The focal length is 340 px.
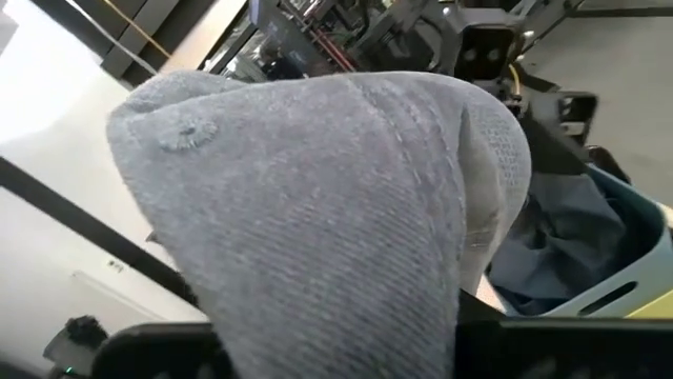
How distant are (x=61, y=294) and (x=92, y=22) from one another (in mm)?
2417

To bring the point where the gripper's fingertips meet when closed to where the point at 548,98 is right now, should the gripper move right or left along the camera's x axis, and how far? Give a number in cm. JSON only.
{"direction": "right", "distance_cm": 14.9}

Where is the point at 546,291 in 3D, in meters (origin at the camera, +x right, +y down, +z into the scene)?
(0.248, 0.123, 0.414)

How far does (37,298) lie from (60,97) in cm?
178.4

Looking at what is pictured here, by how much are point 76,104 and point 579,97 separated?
158.02 inches

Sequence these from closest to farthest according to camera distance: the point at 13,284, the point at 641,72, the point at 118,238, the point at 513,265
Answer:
the point at 513,265 → the point at 118,238 → the point at 641,72 → the point at 13,284

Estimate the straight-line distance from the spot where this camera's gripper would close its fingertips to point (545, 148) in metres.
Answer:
0.192

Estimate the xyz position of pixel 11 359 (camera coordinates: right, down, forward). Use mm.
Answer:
(-2468, 1254, 2526)

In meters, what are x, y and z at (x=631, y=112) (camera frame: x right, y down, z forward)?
(1.491, -0.405, 1.753)

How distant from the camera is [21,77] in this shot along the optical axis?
3012mm

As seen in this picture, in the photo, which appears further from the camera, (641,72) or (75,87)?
(75,87)

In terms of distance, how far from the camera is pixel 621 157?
1617mm

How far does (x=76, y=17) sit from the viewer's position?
3.118m

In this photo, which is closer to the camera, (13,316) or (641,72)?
(641,72)

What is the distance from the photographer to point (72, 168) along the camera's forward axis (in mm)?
3038

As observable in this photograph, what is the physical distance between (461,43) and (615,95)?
7.329ft

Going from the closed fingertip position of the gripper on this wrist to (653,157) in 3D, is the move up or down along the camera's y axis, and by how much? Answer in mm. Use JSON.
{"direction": "up", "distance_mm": 165}

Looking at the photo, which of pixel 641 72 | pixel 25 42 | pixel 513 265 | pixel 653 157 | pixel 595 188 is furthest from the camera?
pixel 25 42

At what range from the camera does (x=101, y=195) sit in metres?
3.112

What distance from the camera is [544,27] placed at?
300.9 centimetres

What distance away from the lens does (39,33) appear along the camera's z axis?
309.7 centimetres

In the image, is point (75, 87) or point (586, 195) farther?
point (75, 87)

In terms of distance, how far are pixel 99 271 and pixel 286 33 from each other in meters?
2.813

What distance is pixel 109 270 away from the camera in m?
2.914

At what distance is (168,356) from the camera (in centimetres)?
3.5

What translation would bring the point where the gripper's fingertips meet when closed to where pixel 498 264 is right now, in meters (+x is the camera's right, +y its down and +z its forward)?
(0.189, 0.077, 0.328)

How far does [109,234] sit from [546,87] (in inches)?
106.25
